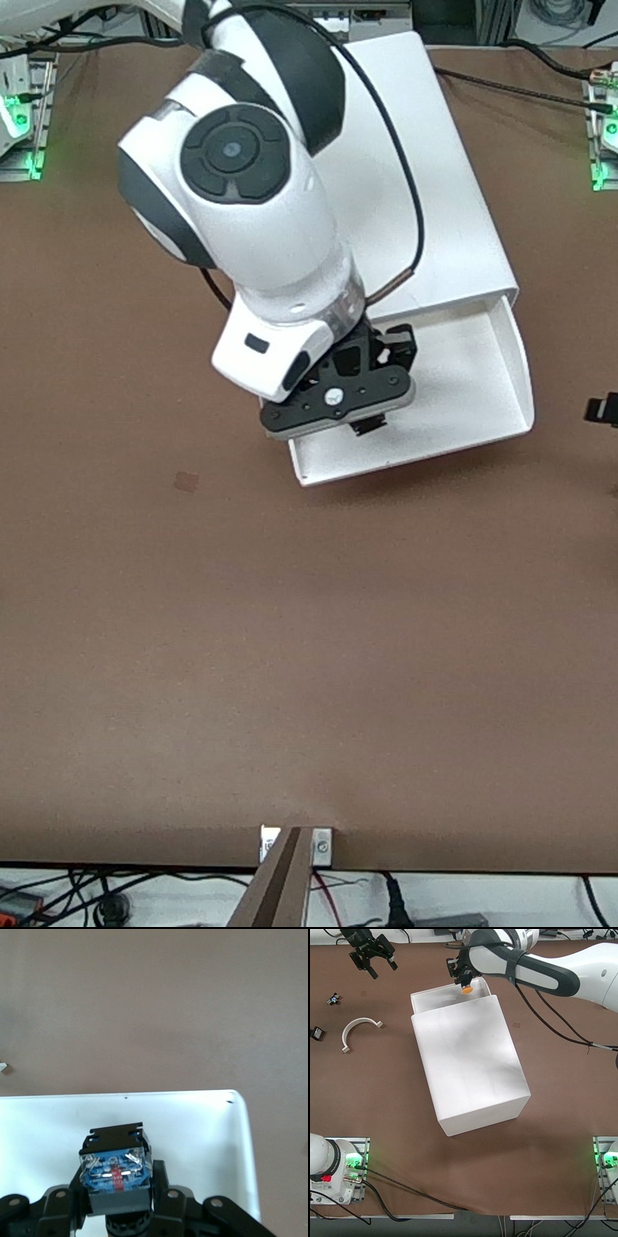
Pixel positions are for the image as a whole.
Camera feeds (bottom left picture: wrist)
(1) Relative to the camera, is the point at 199,1149 farther off than the yellow button at 115,1169?
A. Yes
B. No
Solution: A
(2) How far is the point at 6,981 beyond the point at 61,1113 as seen from the camera?
A. 0.250 m
B. 0.469 m
C. 1.651 m
D. 0.880 m
Solution: A
(3) Does the point at 71,1134 or the point at 269,1030 sit farther from the camera?
A. the point at 269,1030
B. the point at 71,1134
Solution: A
(4) Are the camera and the point at 86,957 separated by more than 0.2 m?
A. No
B. Yes
Solution: B
(5) Give me the range from the camera to the point at 281,1001.
A. 0.737 m
B. 0.394 m
Solution: B
